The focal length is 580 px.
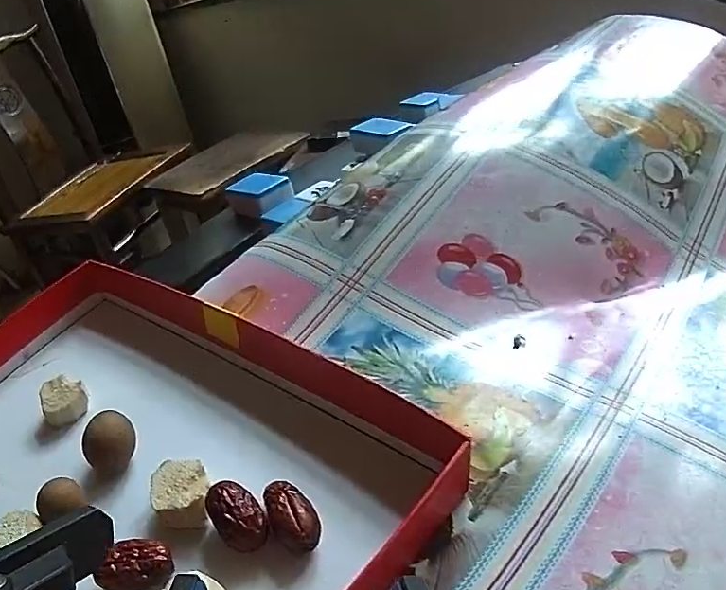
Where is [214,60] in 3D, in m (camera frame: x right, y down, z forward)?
(-0.455, -0.804, 1.799)

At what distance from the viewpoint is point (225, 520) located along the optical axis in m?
0.186

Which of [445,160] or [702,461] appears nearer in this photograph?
[702,461]

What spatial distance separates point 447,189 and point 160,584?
0.264 m

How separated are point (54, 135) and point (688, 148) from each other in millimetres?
1675

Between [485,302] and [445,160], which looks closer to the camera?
[485,302]

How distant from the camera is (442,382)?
262 millimetres

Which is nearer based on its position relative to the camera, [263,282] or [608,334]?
[608,334]

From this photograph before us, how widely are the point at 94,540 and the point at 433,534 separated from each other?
0.116 meters

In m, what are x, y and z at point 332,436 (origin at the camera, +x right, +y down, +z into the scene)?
(-0.012, 0.057, 0.233)

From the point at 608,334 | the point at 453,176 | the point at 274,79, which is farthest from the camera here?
the point at 274,79

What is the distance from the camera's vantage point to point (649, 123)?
372 millimetres

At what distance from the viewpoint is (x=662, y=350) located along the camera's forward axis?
10.19 inches

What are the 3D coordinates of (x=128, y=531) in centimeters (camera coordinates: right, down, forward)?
(-9.2, 9.0, 20.1)

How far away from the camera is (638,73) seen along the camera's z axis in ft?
1.349

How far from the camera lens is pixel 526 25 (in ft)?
4.002

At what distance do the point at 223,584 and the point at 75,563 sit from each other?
0.070 metres

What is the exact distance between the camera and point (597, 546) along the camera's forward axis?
18.2cm

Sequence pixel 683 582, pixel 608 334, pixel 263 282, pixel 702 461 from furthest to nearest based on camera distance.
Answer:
pixel 263 282 → pixel 608 334 → pixel 702 461 → pixel 683 582

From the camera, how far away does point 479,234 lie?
1.066ft

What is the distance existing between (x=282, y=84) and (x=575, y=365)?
5.398 feet

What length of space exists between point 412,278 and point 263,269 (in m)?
0.083

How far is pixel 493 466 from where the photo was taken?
218 mm
